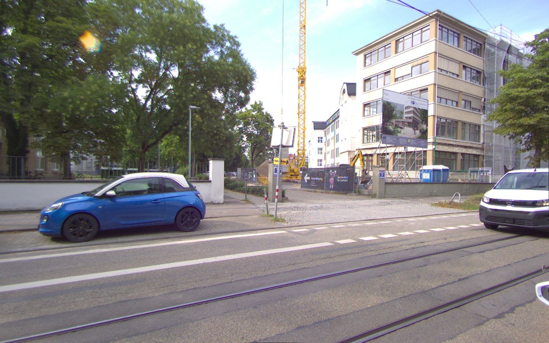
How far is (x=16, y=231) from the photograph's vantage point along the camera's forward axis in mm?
6719

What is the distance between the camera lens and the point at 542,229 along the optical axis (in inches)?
313

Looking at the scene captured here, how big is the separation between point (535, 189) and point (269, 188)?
9.67 meters

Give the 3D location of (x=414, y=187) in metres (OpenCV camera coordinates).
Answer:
(9.57, 0.94, 19.56)

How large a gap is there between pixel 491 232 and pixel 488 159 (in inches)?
1624

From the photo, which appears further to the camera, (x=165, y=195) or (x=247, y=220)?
(x=247, y=220)

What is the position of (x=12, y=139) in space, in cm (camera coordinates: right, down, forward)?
(-1646, -204, 1752)

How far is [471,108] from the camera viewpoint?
131 feet

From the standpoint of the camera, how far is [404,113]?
1977 cm

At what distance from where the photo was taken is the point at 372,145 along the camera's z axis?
4368 cm

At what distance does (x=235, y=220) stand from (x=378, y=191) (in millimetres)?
11815

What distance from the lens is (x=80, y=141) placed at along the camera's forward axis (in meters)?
16.3

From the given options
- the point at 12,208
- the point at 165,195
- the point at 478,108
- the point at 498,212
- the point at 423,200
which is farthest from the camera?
the point at 478,108

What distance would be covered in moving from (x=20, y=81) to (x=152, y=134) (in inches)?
270

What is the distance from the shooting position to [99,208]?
627 cm

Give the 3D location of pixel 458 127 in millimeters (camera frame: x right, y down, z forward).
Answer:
(25041, -6055, 38767)

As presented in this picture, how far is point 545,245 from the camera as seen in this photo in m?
6.14

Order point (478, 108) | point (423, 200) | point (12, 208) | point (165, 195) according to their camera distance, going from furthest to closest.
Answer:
point (478, 108), point (423, 200), point (12, 208), point (165, 195)

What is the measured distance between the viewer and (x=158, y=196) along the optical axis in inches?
273

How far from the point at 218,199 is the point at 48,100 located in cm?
1136

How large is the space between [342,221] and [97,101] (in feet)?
45.5

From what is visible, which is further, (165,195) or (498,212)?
(498,212)
